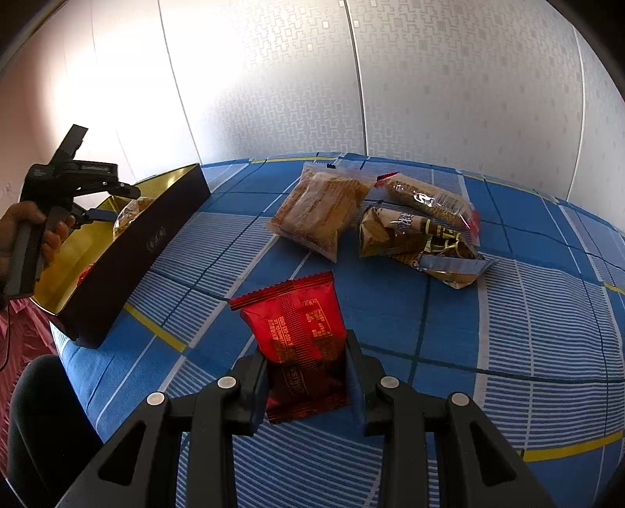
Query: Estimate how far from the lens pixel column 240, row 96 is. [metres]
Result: ~0.351 m.
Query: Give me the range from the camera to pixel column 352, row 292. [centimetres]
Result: ~15.5 cm.
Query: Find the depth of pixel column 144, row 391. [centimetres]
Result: ~11.9 cm.
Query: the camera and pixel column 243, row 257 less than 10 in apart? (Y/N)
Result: Y.
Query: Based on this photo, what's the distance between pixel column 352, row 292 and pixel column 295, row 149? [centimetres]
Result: ~35.0 cm.
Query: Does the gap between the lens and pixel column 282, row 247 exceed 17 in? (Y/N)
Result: N.
